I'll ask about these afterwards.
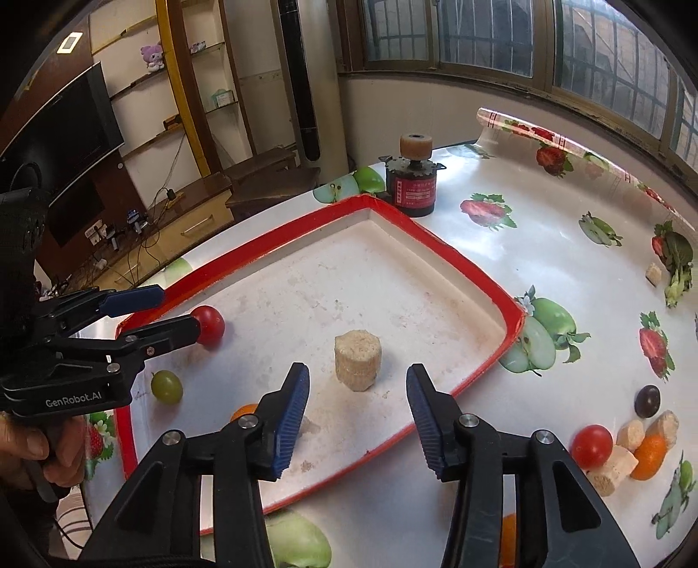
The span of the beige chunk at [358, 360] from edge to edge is 3 cm.
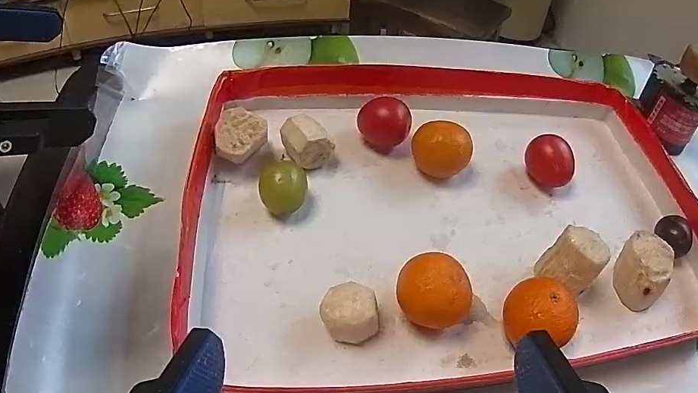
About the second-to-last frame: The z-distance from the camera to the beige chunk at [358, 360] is 15 cm.
